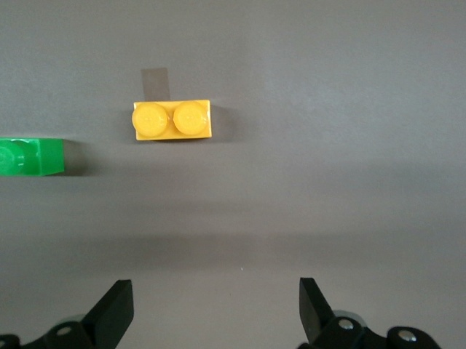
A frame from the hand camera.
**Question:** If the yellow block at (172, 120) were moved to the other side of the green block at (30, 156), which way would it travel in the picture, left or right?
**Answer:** left

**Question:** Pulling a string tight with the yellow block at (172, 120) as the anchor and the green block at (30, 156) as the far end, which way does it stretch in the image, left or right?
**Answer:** left

